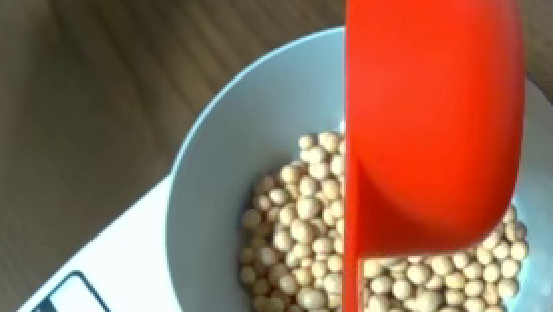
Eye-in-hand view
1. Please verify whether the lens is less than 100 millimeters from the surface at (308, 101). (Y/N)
N.
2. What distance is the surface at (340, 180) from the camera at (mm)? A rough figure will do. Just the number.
222
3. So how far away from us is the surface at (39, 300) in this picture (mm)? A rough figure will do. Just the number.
271
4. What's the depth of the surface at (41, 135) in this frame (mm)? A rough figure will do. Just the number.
332
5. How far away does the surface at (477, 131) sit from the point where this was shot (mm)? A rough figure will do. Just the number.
94
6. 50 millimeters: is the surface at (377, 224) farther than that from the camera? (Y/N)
Y.
